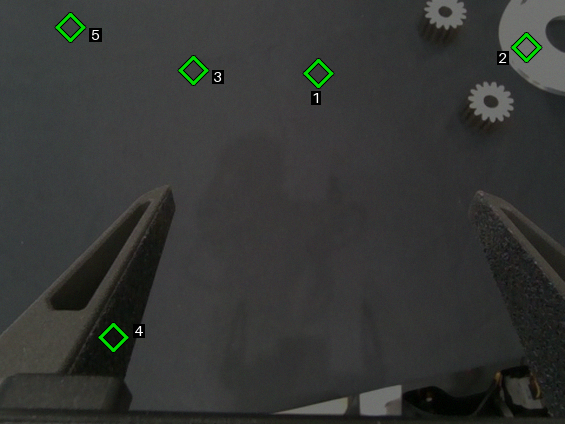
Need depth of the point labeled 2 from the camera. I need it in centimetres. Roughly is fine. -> roughly 39 cm
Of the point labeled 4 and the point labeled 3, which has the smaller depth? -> the point labeled 4
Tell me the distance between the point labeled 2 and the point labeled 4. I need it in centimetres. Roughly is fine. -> roughly 47 cm
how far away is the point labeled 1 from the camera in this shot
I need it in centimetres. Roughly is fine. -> roughly 39 cm
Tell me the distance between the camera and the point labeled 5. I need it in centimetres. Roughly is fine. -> roughly 41 cm
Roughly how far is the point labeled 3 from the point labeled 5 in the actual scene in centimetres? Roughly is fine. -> roughly 15 cm
